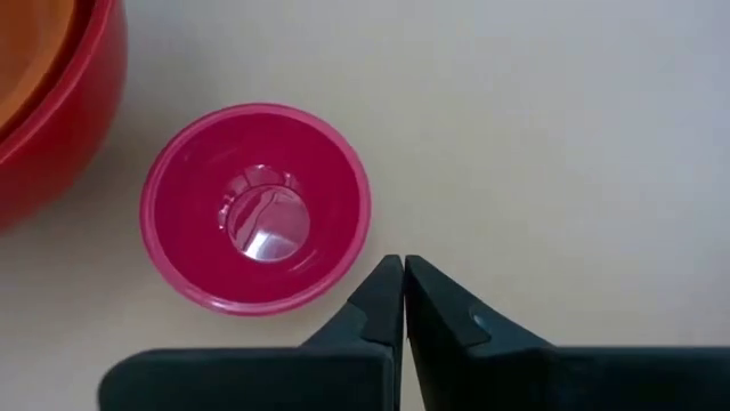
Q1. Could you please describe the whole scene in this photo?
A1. A pink bowl sits empty on a plain, light-coloured surface. At the upper left, part of a red container is visible with something orange inside it. The dark jaws of a gripper reach in from the bottom edge.

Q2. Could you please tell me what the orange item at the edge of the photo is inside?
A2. The orange item is inside the larger red container.

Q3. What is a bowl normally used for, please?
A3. Holding food or liquids.

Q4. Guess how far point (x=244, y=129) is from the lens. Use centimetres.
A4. The estimated depth of point (x=244, y=129) from the camera is 21 centimetres.

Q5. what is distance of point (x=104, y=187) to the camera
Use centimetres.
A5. The camera's distance to point (x=104, y=187) comes out to 24 centimetres.

